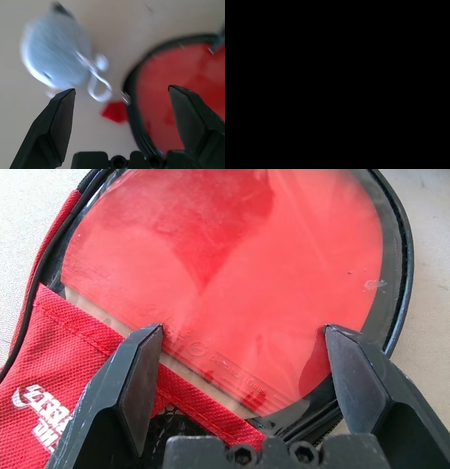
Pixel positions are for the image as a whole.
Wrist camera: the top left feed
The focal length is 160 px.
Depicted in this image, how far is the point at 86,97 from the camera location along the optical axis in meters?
0.22

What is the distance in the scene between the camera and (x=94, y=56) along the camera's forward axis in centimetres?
25.1

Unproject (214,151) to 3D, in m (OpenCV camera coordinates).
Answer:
(0.046, 0.030, 0.073)

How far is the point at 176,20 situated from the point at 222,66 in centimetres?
10.7

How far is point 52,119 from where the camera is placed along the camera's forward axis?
0.265 ft

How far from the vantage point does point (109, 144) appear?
0.19 metres

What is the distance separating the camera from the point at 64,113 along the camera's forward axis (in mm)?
98

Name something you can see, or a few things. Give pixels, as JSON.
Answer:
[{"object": "case", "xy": [184, 89]}]

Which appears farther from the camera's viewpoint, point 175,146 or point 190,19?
point 190,19

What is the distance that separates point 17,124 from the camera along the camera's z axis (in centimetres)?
21.0

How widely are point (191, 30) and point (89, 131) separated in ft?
0.72

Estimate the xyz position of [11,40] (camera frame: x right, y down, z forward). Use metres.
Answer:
(-0.171, -0.074, 0.274)

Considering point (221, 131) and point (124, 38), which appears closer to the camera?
point (221, 131)

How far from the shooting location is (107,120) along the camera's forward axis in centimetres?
20.5

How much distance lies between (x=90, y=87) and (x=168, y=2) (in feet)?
0.68

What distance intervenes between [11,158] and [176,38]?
280 millimetres

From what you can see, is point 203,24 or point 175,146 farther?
point 203,24

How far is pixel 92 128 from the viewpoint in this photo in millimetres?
202
